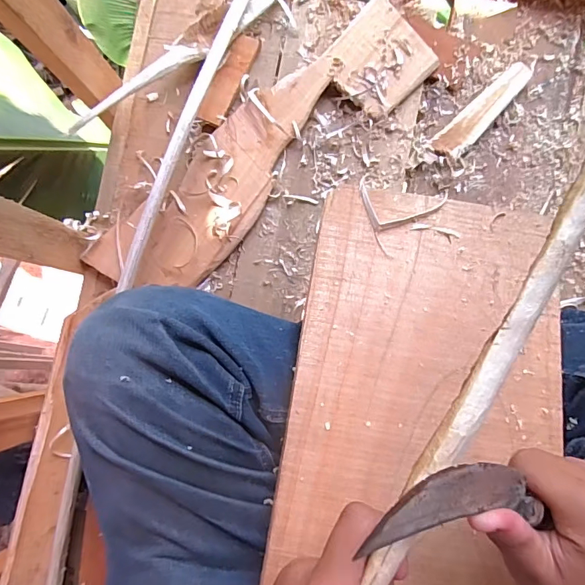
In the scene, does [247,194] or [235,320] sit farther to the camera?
[247,194]

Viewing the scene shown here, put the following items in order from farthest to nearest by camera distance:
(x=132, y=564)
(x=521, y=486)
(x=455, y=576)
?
(x=132, y=564)
(x=455, y=576)
(x=521, y=486)

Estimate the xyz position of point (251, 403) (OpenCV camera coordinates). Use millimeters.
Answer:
(-30, 81, 318)

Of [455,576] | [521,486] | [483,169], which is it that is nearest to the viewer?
[521,486]

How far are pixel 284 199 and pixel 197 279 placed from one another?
0.142m

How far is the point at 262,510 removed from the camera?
32.3 centimetres

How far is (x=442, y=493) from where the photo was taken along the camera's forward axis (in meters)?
0.184

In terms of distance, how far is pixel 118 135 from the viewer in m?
0.557

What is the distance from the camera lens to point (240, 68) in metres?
0.534

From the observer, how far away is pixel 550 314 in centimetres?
34.9

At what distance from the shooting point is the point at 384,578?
0.625ft

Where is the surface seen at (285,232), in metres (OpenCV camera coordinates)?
(-0.008, -0.073, 0.533)

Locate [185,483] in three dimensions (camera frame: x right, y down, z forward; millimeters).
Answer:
(-75, 134, 308)

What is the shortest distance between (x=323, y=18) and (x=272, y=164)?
198 mm

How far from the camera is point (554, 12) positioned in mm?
526

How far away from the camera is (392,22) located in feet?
1.683

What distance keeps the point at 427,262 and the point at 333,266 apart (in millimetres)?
77

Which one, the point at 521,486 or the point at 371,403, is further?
the point at 371,403

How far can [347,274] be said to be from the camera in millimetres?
348

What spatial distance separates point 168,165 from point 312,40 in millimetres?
245

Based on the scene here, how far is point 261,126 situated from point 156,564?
0.452 meters

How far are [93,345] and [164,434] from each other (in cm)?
7.9

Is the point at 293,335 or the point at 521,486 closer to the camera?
the point at 521,486
